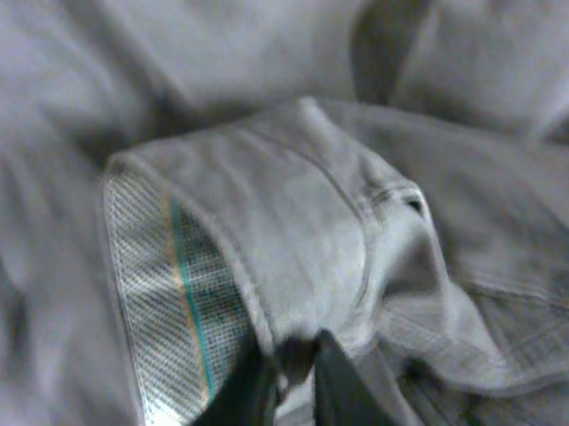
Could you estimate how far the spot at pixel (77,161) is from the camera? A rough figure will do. roughly 143 mm
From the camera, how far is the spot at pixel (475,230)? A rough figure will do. roughly 194 mm
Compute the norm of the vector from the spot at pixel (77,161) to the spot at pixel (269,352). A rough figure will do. roughly 107 mm
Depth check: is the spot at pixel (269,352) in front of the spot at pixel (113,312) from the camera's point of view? yes
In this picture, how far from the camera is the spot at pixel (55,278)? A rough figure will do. roughly 138 mm
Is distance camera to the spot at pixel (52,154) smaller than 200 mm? yes
